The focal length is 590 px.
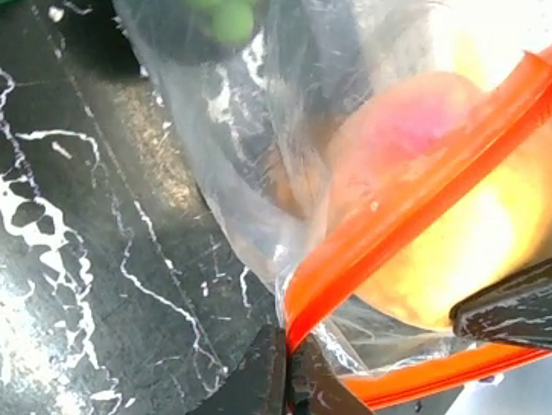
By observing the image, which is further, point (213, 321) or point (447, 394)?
point (447, 394)

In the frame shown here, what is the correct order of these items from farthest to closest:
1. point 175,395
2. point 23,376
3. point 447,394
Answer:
point 447,394
point 175,395
point 23,376

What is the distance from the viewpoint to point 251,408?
9.0 cm

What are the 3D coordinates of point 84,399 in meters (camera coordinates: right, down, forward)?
(-0.101, 0.101, 0.309)

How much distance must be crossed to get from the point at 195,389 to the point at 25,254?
0.131 m

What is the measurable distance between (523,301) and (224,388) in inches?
3.48

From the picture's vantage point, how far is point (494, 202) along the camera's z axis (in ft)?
0.470

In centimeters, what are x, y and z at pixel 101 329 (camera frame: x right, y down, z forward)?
(-9.3, 6.5, 31.4)

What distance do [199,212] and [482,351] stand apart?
0.209 metres

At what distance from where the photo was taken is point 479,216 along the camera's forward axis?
14.4cm

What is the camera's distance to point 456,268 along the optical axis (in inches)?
5.95

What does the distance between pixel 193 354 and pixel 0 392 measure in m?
0.109

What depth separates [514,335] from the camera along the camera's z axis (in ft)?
0.522

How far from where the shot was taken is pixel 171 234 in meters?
0.341

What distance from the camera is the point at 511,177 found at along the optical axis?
0.143 metres

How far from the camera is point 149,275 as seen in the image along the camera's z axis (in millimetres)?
332

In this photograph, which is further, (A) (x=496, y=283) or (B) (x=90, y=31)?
(B) (x=90, y=31)

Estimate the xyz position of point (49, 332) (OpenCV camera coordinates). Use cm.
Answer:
(-11.4, 6.3, 29.7)

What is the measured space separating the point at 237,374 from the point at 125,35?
256 mm

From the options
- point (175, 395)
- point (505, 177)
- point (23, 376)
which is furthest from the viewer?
point (175, 395)

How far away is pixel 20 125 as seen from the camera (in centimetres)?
28.8

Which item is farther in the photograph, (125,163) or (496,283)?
(125,163)

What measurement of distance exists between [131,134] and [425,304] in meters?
0.213
